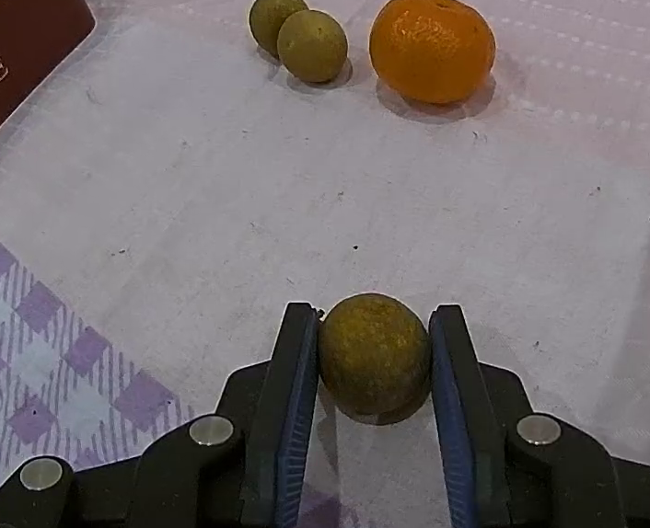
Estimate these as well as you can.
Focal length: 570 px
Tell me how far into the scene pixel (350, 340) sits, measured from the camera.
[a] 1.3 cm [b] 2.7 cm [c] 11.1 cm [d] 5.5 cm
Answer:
[c] 11.1 cm
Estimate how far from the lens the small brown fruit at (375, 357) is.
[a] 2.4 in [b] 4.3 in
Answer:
[b] 4.3 in
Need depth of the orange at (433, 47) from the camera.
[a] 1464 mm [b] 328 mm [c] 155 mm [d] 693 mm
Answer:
[c] 155 mm
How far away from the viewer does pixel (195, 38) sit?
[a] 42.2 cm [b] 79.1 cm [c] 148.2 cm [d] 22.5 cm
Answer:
[d] 22.5 cm
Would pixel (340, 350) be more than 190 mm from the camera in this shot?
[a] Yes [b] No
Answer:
[b] No
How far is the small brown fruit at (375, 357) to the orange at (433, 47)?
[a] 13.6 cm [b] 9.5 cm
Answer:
[b] 9.5 cm
